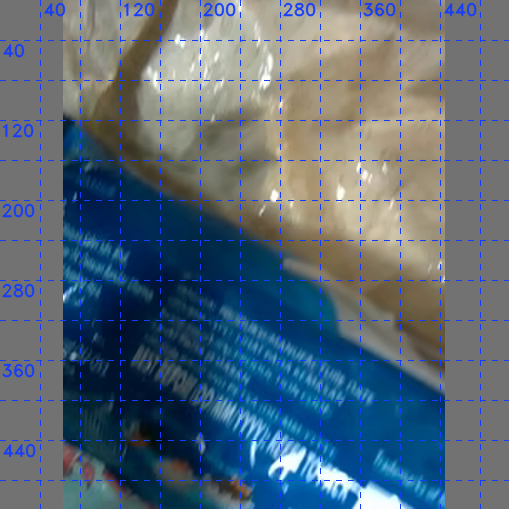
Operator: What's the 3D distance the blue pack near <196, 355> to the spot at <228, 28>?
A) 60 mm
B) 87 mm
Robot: A) 60 mm
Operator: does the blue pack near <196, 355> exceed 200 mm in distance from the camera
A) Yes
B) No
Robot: B) No
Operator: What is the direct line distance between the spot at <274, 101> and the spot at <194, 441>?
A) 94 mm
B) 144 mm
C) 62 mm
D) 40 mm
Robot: C) 62 mm
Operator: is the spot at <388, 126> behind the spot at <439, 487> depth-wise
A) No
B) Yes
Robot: B) Yes
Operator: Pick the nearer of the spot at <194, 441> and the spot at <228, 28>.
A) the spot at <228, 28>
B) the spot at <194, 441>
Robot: B) the spot at <194, 441>
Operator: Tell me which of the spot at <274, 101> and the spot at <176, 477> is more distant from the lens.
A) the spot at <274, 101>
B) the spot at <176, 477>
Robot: A) the spot at <274, 101>
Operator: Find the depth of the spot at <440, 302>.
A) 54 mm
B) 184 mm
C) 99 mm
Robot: C) 99 mm
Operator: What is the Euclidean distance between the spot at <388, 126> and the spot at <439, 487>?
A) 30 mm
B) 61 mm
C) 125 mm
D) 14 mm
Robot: B) 61 mm
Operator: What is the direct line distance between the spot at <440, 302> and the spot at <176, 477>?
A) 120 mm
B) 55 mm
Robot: B) 55 mm
